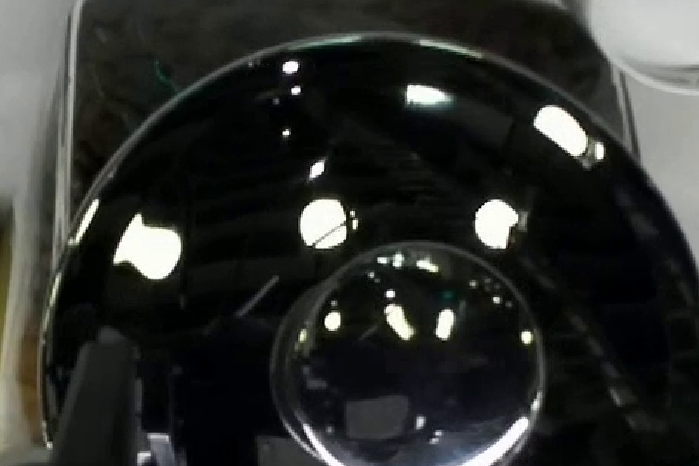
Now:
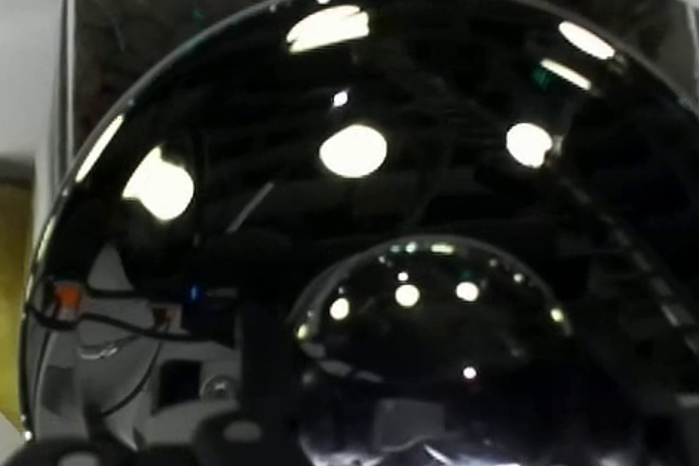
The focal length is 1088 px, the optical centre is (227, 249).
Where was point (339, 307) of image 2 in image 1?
[332, 320]
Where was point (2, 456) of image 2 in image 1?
out of view
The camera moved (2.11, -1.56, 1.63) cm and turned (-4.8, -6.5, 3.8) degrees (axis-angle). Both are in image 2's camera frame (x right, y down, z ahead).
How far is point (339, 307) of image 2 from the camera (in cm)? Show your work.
Match in image 1: (332, 320)
Lens distortion: small
Corrected for the turn = (332, 320) rotated by (4.8, 6.5, -3.8) degrees = (460, 218)
Disparity in x = 460 - 339 = 121 px
Pixels from centre = 460 - 227 = 233 px
Depth = (focal length * move right - pixels from centre * move ahead) / disparity = (1088 * 2.11 - 233 * 1.63) / 121 = (2295.68 - 379.79) / 121 = 1915.89 / 121 = 15.8 cm
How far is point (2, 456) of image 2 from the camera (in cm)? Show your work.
Match in image 1: out of view, so can't triangulate
Depth by eye ≈ 42.9 cm
